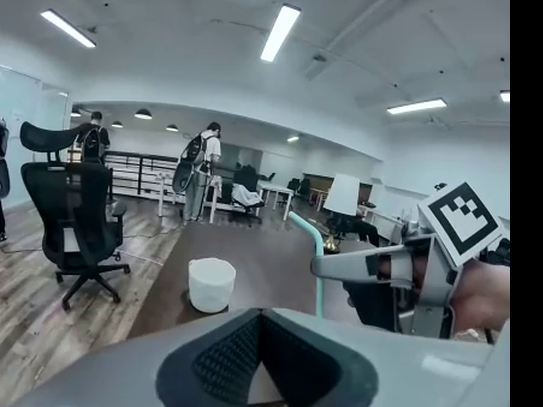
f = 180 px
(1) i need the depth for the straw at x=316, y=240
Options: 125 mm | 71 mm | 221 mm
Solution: 221 mm
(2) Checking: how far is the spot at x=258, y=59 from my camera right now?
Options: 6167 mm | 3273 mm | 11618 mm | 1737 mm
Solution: 3273 mm
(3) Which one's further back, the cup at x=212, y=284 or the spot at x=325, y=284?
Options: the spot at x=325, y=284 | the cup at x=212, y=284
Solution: the spot at x=325, y=284
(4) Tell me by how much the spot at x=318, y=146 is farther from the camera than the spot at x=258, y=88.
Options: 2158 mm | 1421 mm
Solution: 2158 mm
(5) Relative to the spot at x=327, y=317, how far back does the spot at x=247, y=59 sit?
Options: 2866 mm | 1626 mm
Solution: 2866 mm
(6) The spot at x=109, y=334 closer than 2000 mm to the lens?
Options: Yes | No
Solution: Yes
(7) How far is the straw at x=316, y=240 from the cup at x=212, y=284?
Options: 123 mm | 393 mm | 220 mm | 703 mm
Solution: 220 mm
